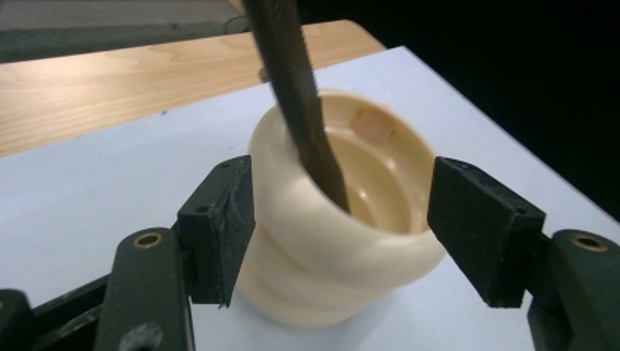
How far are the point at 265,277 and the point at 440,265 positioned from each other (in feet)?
0.555

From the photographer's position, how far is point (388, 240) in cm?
11.9

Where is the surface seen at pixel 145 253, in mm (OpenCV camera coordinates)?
(-32, 15, 62)

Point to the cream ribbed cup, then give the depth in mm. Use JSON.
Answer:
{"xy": [329, 242], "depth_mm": 114}

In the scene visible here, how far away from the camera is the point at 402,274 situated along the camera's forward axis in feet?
0.415

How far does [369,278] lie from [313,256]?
0.079 ft

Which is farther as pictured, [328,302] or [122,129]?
[122,129]

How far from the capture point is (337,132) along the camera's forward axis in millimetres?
185

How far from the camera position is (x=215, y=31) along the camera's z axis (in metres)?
1.573

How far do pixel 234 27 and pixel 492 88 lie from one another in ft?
4.196

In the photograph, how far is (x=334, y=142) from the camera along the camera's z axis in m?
0.189

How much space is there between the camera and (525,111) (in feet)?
3.112

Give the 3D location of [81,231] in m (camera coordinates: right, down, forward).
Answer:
(-0.124, 0.030, 0.171)

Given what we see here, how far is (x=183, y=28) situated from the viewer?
1.491 meters

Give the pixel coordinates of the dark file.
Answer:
(296, 94)

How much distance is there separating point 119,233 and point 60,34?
1.424m

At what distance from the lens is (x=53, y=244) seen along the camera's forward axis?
0.533ft

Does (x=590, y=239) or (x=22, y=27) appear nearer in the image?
(x=590, y=239)

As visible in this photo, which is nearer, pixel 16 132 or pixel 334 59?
pixel 16 132
